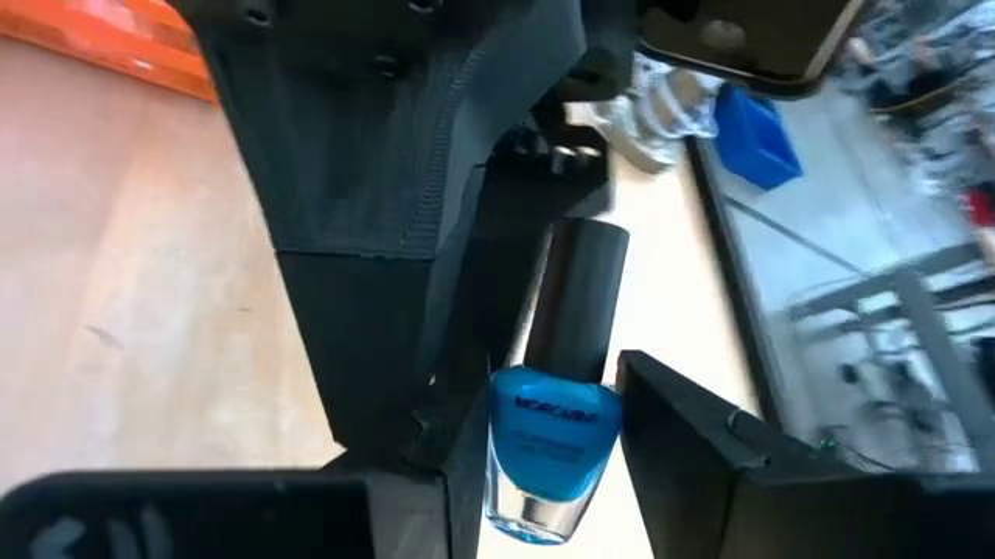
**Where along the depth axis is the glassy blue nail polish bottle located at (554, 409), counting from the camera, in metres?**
0.089 m

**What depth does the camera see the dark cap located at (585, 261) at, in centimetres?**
9.4 cm

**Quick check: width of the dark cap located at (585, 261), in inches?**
0.6 in

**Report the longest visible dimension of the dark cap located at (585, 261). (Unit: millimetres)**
30 mm

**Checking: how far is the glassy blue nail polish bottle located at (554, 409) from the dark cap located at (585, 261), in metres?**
0.028 m

